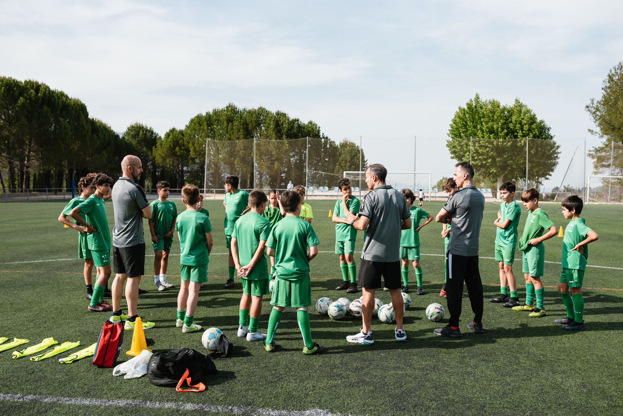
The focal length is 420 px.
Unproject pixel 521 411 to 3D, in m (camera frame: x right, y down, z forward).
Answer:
(1.68, 1.63, 3.36)

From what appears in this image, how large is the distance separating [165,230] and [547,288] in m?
6.87

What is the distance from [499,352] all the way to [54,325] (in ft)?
17.9

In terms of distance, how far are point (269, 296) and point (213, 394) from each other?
3.42 meters

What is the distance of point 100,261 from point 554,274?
868 cm

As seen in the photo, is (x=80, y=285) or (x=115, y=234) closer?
(x=115, y=234)

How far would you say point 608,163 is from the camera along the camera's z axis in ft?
129

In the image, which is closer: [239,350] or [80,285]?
[239,350]

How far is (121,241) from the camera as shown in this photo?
5.25 meters

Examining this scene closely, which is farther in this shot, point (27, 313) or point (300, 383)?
point (27, 313)

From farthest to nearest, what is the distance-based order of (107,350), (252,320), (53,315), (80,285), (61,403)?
(80,285)
(53,315)
(252,320)
(107,350)
(61,403)

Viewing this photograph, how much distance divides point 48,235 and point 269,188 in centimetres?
2526

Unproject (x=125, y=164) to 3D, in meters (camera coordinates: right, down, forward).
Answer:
(-2.31, -0.54, 5.20)

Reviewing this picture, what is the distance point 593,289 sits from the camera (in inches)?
292

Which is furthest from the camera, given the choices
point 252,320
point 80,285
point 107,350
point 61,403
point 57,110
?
point 57,110

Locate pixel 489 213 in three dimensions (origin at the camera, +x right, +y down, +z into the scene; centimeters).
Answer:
(1066, 32, 2514)

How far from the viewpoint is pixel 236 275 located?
876 centimetres

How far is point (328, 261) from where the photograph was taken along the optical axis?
1019 centimetres

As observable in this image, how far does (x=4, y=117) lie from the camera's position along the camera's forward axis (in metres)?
40.6

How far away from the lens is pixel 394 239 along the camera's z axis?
4.76m

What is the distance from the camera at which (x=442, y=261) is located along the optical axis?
33.8ft

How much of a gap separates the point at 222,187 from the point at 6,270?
31779 mm

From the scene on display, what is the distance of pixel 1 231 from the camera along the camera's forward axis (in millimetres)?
15344
